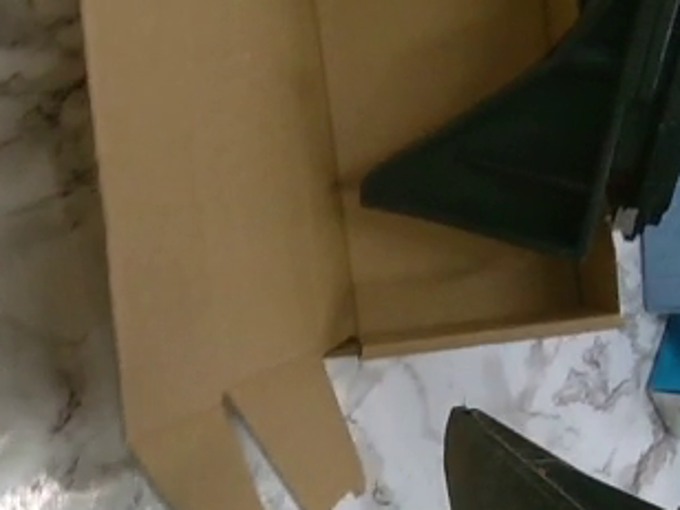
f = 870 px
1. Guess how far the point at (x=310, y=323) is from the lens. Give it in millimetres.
287 millimetres
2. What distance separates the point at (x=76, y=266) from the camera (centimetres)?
26.0 centimetres
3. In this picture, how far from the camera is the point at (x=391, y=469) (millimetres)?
361 millimetres
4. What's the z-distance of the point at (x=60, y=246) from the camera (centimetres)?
25.6 centimetres
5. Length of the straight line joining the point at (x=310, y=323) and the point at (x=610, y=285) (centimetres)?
10.5 centimetres
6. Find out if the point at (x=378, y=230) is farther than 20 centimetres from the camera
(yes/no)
yes
